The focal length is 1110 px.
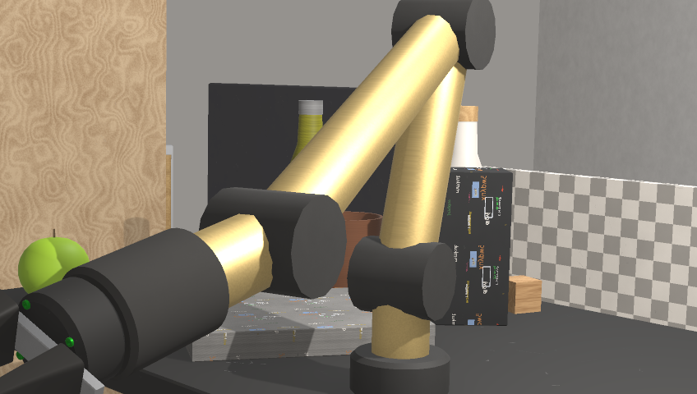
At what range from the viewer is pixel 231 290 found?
2.065ft

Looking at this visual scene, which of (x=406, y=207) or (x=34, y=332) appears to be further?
(x=406, y=207)

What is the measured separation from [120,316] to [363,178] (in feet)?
0.780

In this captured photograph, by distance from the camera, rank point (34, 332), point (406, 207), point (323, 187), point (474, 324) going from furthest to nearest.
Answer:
point (474, 324)
point (406, 207)
point (323, 187)
point (34, 332)

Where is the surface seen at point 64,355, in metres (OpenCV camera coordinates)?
(-0.136, 0.076, 0.532)

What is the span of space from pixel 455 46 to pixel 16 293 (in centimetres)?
66.3

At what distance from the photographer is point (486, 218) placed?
117.2 centimetres

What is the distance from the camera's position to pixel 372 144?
30.13 inches

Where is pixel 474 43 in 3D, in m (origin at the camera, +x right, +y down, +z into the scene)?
(0.105, -0.128, 0.925)

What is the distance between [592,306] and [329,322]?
0.643 m

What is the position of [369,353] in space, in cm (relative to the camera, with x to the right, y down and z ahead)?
(1.7, 13.0, 91.7)

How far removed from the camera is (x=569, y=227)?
160.7cm

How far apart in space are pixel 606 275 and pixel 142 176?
2.560 feet

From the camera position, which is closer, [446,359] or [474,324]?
[446,359]

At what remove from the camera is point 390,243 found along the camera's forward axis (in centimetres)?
90.3

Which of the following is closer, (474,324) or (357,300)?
(357,300)

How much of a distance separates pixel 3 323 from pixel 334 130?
0.285 m

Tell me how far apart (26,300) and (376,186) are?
2.155 meters

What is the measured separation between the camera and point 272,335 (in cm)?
102.7

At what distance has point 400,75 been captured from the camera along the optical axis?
83.3 cm

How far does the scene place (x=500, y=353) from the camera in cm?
106.8

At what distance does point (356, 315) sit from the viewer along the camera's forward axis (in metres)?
1.096

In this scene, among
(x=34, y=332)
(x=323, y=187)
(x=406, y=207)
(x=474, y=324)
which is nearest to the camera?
(x=34, y=332)
